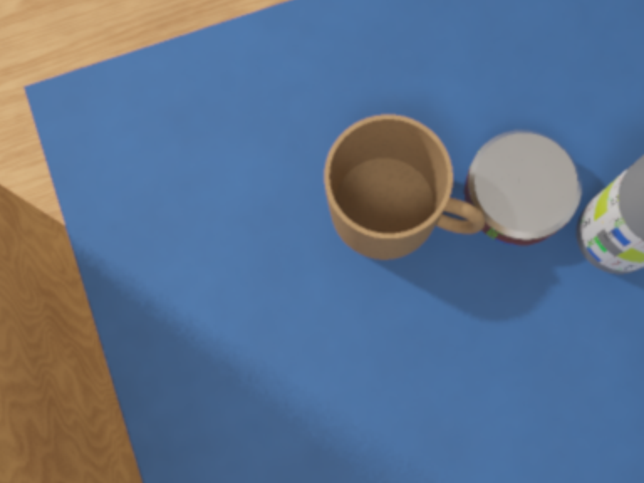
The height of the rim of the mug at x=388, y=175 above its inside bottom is 84 millimetres.
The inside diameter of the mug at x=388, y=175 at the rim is 81 millimetres.
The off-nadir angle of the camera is 12°.
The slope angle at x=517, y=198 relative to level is 0°.
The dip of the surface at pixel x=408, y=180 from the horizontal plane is 0°.
